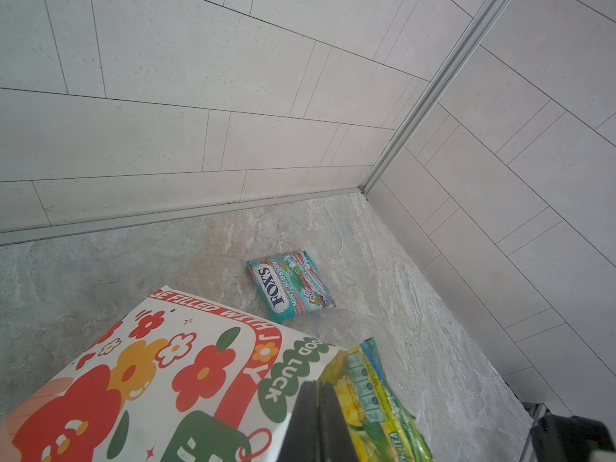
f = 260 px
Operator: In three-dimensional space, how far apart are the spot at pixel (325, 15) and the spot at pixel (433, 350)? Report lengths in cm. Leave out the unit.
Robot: 65.1
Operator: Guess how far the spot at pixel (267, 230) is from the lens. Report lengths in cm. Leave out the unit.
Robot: 59.5
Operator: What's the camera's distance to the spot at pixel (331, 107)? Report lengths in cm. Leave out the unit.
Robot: 58.2
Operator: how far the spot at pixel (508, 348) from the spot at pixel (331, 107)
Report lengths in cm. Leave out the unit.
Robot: 73.3
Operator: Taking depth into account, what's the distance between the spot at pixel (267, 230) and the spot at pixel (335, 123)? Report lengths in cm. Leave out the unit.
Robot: 28.7
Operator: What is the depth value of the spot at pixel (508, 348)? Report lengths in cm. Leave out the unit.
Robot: 66.4
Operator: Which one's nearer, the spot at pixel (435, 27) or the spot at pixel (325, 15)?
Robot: spot at pixel (325, 15)
